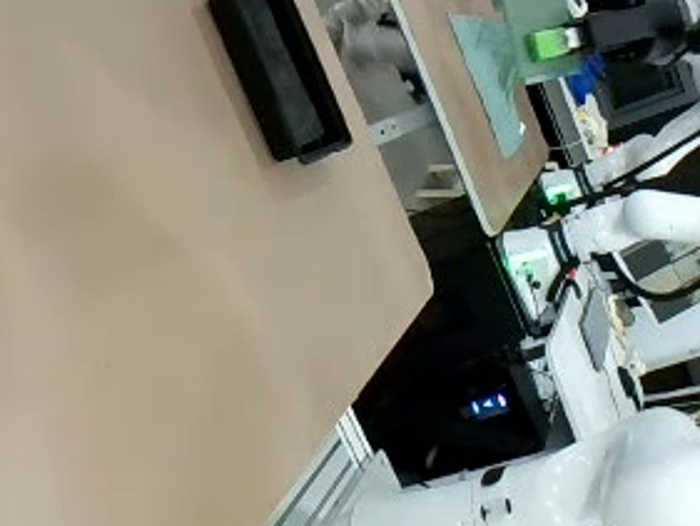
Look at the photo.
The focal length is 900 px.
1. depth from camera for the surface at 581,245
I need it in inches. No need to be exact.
about 79 inches
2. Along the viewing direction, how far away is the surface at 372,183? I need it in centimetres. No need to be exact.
about 101 centimetres
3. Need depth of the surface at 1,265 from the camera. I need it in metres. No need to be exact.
about 0.47 metres
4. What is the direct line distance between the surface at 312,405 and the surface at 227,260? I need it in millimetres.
about 137 millimetres
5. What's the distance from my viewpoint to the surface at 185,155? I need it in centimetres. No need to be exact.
about 68 centimetres
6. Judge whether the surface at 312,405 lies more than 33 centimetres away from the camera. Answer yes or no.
yes
